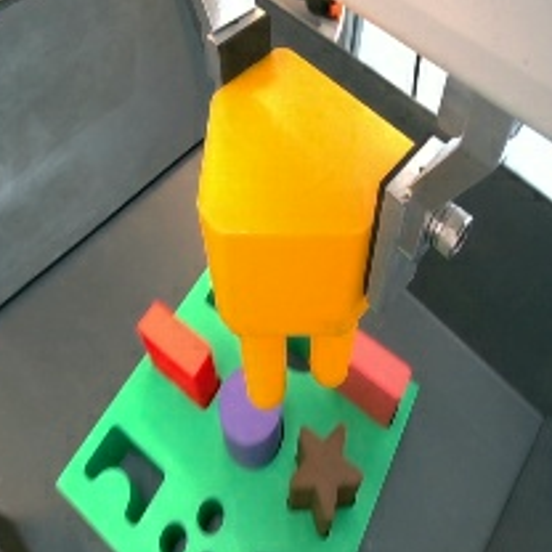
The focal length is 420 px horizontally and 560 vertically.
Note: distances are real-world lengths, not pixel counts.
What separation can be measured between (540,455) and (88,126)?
569 mm

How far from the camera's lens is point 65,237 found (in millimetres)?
502

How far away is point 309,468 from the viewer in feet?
0.980

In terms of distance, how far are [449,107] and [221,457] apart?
30.8 cm

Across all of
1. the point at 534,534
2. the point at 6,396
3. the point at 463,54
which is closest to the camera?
the point at 463,54

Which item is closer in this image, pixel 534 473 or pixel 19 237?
pixel 534 473

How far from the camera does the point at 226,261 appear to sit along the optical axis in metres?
0.119

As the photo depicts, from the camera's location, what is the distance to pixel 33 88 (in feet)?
1.593

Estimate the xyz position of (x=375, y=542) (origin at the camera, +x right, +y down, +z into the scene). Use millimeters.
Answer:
(90, 182, 367)

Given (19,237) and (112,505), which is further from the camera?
(19,237)

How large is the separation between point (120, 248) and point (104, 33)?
20.3 cm

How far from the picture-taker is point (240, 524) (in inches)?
12.96

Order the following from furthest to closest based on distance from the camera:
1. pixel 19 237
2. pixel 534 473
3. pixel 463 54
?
pixel 19 237, pixel 534 473, pixel 463 54

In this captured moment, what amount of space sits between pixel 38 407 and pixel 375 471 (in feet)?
1.102

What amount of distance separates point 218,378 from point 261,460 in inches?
2.93

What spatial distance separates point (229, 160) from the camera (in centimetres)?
12.5

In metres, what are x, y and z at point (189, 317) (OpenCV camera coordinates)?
(-0.085, 0.031, 0.411)

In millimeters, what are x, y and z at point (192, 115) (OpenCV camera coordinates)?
(-116, -167, 583)

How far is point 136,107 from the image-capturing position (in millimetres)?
545

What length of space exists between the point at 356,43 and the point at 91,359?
43.5 centimetres

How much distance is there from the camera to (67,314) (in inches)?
18.60

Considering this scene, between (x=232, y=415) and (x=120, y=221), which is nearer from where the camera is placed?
(x=232, y=415)

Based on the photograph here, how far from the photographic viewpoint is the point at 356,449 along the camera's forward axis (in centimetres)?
35.4
